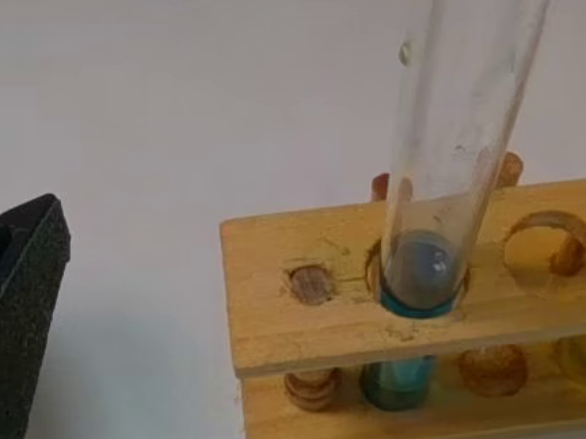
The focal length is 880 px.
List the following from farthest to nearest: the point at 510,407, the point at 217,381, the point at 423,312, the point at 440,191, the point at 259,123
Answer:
the point at 259,123 → the point at 217,381 → the point at 510,407 → the point at 423,312 → the point at 440,191

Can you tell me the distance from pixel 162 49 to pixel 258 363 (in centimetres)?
19.3

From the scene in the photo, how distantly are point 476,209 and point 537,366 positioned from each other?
12.3 centimetres

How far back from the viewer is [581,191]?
0.20 meters

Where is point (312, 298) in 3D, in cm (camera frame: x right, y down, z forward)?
(0.5, 1.7, 18.8)

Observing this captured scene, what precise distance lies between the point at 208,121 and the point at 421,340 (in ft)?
0.54

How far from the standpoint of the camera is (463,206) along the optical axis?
151 millimetres

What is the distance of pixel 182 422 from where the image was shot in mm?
268

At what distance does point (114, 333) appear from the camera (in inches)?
11.18

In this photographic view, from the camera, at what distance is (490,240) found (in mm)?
195

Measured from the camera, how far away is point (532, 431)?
25.5cm

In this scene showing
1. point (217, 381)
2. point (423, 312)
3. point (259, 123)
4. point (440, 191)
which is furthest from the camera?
point (259, 123)

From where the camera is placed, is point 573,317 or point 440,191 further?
point 573,317

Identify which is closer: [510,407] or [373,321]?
[373,321]

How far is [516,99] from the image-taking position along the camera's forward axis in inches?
5.04

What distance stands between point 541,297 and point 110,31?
224 mm

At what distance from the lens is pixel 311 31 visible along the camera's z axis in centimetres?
34.7

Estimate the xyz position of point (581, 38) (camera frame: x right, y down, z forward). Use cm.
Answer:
(11.3, -7.1, 34.0)

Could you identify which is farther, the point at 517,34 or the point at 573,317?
the point at 573,317

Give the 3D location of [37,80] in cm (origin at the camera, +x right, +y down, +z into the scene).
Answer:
(-9.7, -5.3, 33.9)

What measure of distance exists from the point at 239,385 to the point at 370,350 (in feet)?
0.31

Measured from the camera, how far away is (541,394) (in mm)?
254

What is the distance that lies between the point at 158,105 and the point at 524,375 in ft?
0.55
